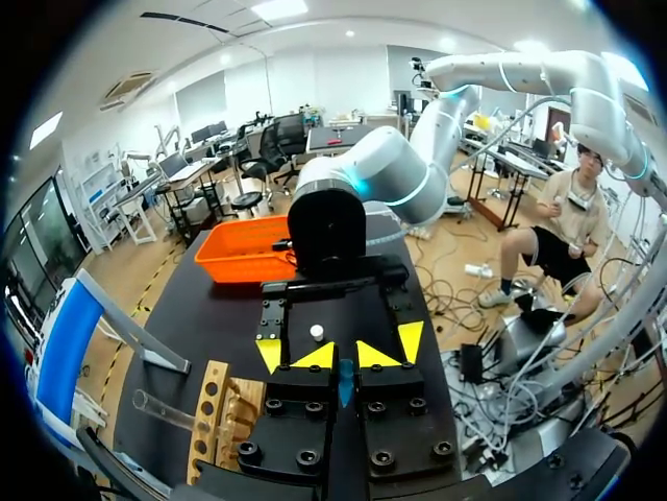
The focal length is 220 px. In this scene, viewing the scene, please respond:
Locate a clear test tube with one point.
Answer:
(156, 408)

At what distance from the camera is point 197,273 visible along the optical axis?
1.716ft

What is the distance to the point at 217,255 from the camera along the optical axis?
20.53 inches

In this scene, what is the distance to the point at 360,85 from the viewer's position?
141.34 inches

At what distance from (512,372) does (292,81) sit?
547.8cm

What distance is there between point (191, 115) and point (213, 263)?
6078 mm

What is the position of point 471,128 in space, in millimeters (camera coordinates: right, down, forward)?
(2628, -2750, 3431)

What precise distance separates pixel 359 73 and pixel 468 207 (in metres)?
3.767

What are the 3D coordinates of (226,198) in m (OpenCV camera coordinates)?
(-1.672, -0.888, 2.732)

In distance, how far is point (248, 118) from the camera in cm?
398.4

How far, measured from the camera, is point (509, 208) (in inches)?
66.99

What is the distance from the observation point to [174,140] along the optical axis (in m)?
3.452

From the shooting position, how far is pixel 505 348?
0.763 metres

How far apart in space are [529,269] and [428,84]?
1936 millimetres

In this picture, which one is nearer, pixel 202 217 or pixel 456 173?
pixel 202 217

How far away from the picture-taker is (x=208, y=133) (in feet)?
13.090

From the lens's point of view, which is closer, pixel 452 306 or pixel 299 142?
pixel 452 306

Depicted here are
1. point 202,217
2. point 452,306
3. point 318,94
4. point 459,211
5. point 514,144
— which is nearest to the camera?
point 452,306
